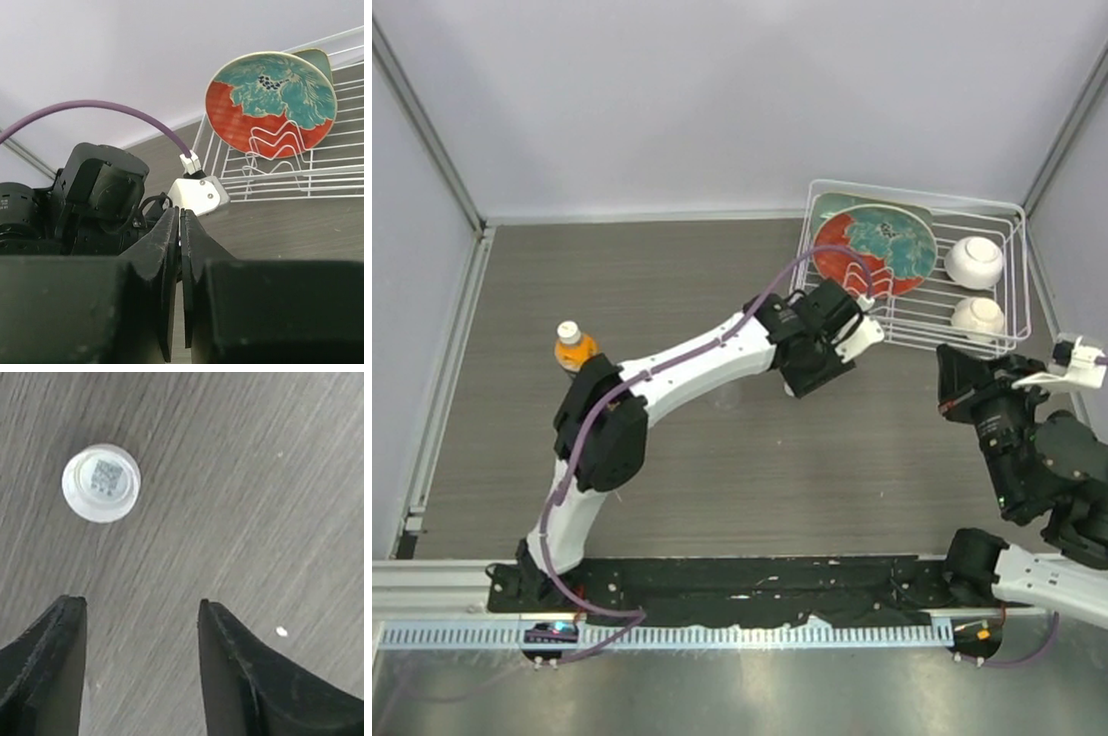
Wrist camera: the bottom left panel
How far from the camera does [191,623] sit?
0.252 metres

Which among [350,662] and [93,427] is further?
[350,662]

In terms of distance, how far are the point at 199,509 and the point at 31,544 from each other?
0.259 feet

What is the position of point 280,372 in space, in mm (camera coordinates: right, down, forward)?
(36, -67, 200)

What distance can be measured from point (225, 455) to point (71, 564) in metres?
0.086

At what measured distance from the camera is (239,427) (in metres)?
0.211

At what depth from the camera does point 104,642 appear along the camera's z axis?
26.3cm

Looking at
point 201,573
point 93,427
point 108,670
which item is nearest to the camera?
point 93,427

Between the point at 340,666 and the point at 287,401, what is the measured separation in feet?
0.405

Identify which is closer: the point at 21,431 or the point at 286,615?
the point at 21,431

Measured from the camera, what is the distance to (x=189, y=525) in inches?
9.09

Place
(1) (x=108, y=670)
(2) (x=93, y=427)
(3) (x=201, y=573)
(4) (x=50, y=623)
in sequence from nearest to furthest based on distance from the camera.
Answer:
(4) (x=50, y=623)
(2) (x=93, y=427)
(3) (x=201, y=573)
(1) (x=108, y=670)

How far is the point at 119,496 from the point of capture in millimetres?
218

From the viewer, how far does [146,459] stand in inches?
8.67

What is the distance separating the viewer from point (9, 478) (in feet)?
0.756

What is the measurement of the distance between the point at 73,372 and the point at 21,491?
0.057 m

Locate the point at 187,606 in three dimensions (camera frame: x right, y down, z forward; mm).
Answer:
(2, 24, 248)

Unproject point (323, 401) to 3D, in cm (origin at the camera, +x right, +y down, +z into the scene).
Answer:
(5.2, -5.7, 20.3)

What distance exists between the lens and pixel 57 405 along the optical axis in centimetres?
21.4

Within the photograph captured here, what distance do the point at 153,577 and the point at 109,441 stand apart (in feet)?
0.210

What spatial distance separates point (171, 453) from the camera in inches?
8.58

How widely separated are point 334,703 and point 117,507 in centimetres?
15.5

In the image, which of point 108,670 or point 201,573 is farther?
point 108,670
